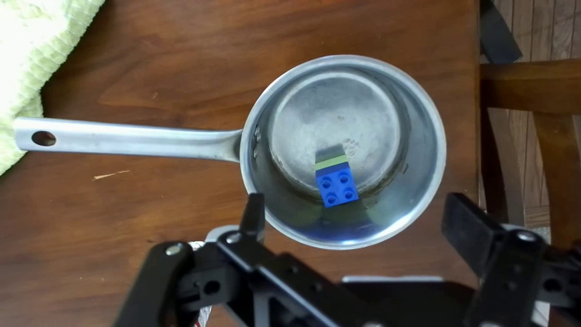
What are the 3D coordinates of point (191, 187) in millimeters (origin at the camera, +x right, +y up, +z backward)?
(-107, -24, -354)

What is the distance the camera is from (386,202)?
0.966 feet

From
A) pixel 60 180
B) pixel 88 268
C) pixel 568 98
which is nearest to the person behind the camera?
pixel 568 98

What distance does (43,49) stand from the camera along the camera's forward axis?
265mm

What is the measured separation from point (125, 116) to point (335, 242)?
0.772 ft

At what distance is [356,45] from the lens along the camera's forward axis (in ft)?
0.959

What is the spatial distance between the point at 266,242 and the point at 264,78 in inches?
6.96

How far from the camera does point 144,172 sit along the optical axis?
0.351 metres

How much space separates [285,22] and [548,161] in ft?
0.869

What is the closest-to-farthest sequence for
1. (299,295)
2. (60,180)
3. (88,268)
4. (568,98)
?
(299,295) → (568,98) → (60,180) → (88,268)

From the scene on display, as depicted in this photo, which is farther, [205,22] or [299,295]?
[205,22]

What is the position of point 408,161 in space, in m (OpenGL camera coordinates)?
(0.102, 0.003, -0.292)

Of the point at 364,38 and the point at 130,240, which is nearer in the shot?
the point at 364,38

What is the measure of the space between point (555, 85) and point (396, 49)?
12.2 cm

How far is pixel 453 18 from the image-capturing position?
280 millimetres

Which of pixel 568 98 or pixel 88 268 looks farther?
pixel 88 268

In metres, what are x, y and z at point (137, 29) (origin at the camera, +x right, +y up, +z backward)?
(-0.138, 0.121, -0.297)

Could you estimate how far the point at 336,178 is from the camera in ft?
0.944

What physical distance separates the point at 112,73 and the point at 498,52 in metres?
0.919

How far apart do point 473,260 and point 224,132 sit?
17.7 centimetres

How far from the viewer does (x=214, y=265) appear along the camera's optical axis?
0.366ft

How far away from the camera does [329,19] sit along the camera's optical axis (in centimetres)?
28.6

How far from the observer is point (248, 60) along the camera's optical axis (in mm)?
302
